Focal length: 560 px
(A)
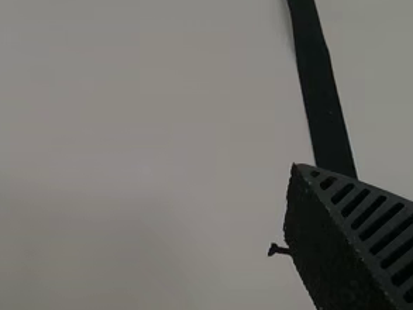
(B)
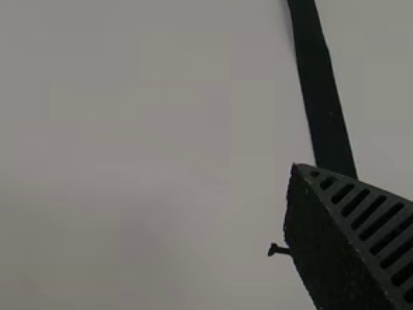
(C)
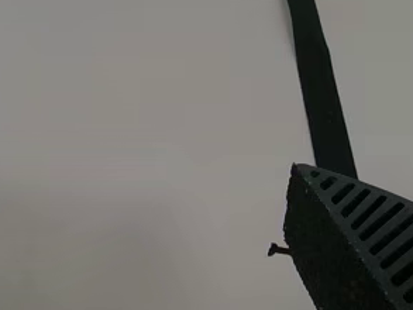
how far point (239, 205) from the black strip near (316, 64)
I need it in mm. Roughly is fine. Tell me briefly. approx 143 mm
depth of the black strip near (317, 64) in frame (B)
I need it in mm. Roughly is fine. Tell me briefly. Roughly 419 mm.
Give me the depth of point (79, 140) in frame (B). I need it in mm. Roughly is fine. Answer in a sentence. It's about 352 mm away.
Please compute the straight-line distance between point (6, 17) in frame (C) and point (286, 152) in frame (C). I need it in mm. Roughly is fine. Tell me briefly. Around 241 mm, point to point.
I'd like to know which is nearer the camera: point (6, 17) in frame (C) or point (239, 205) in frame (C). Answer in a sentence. Point (239, 205) in frame (C) is nearer the lens.
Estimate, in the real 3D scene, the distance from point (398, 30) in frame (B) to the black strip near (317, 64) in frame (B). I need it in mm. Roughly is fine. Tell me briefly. Approximately 81 mm.
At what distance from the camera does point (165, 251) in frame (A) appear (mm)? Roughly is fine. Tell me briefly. Looks like 307 mm.
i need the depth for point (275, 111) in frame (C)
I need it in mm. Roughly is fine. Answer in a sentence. The depth is 384 mm.
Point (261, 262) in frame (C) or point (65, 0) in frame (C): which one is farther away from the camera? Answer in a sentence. The more distant is point (65, 0) in frame (C).
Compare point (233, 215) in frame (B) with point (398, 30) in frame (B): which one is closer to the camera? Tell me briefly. point (233, 215) in frame (B)
